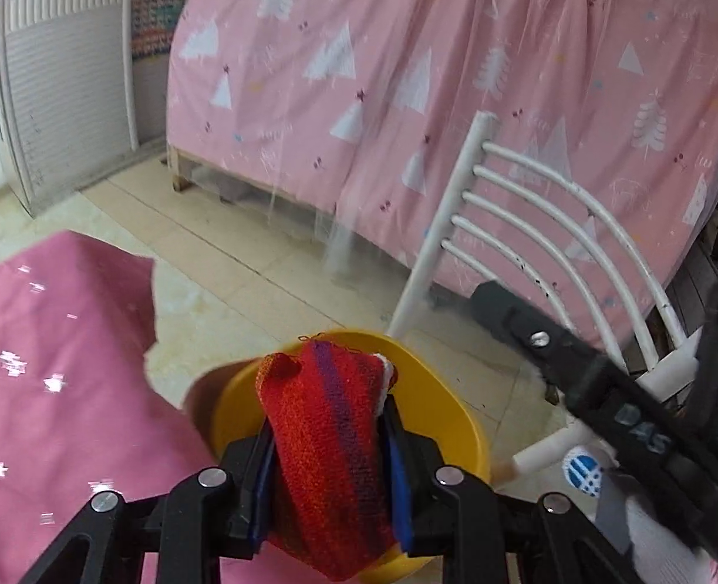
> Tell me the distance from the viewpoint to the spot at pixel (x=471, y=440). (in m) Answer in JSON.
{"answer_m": 0.30}
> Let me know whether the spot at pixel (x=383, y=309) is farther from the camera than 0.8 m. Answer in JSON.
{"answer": true}
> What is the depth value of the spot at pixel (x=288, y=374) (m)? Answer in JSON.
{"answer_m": 0.11}
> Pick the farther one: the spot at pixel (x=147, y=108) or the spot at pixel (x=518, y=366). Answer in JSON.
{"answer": "spot at pixel (x=147, y=108)"}
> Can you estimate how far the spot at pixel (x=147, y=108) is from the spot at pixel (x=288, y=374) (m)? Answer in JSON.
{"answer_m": 2.33}
